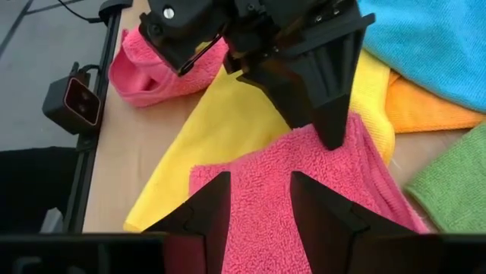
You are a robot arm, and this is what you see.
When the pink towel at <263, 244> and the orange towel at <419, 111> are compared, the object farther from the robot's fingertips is the orange towel.
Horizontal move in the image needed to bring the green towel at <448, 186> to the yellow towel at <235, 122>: left.
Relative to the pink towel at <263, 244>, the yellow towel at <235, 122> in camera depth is farther.
